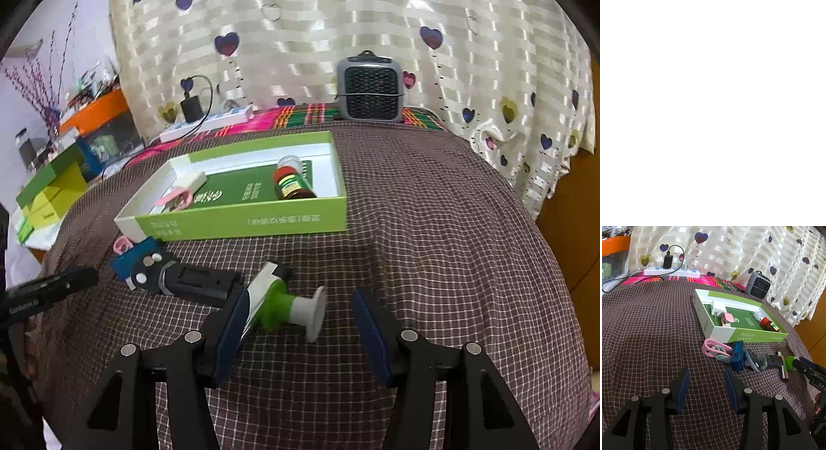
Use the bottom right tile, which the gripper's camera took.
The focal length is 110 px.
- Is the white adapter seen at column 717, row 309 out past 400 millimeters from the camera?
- No.
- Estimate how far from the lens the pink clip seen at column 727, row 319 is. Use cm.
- Close to 19.3 centimeters.
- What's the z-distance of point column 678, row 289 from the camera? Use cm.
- Approximately 28.0 centimeters.
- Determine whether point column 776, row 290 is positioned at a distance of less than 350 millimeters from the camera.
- No.
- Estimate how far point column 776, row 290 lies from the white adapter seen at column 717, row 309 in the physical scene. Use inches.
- Around 26.4 inches.
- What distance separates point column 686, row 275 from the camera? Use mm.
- Roughly 394 millimeters from the viewpoint.
